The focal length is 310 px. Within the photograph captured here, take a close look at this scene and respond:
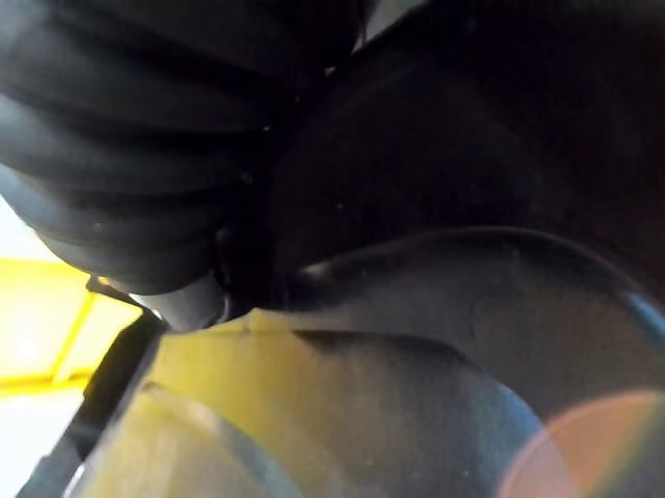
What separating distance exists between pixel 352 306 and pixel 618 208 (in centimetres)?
6.3

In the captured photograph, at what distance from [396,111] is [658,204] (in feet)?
0.187

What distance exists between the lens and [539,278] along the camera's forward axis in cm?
7.1

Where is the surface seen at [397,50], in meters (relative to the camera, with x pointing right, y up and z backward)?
(0.017, 0.049, -0.072)

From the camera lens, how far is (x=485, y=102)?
70mm

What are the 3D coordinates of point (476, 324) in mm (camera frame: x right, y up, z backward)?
(36, -15, -74)

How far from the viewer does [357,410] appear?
76mm

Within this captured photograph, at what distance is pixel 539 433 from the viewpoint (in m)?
0.062

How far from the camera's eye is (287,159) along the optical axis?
80 millimetres

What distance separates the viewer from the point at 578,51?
0.207 ft

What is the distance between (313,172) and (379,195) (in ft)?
0.059

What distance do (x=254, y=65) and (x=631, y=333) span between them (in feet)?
0.280

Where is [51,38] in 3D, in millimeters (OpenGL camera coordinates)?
(-32, 26, -36)

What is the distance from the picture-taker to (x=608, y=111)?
0.064 metres

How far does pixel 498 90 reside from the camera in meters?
0.069

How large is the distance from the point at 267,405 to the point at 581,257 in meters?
0.086

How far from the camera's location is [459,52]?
6.9 cm
